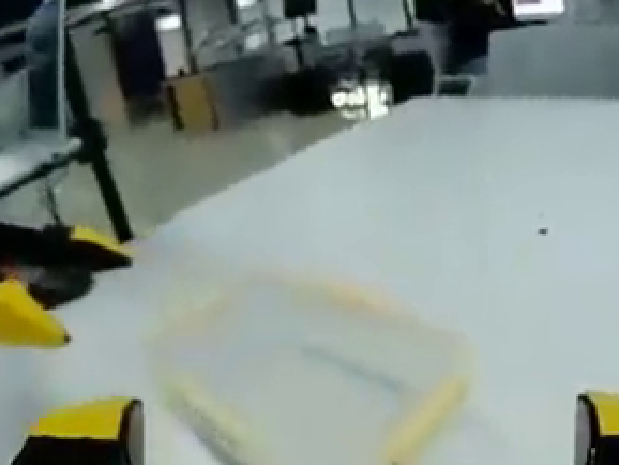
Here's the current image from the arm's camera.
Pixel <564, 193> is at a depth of 46.3 cm.
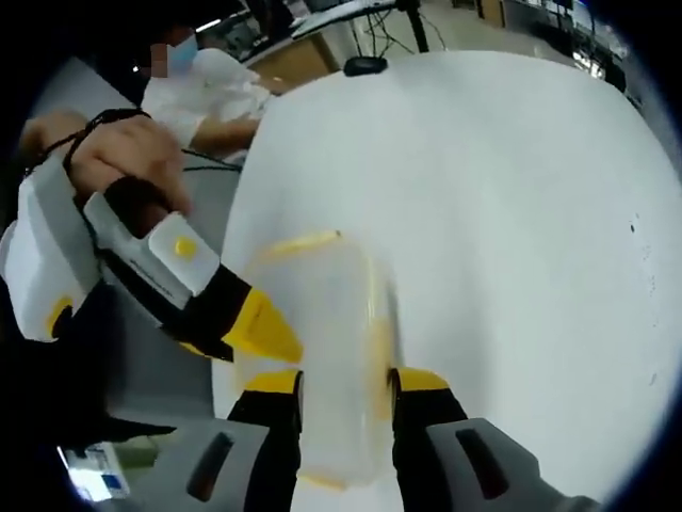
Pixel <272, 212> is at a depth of 29.1 cm.
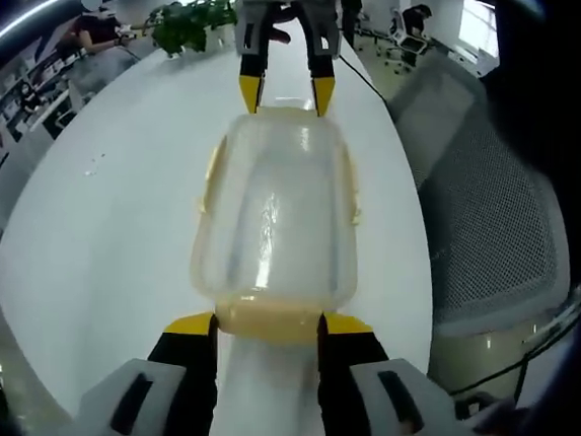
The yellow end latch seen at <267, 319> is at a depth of 11.1 cm.
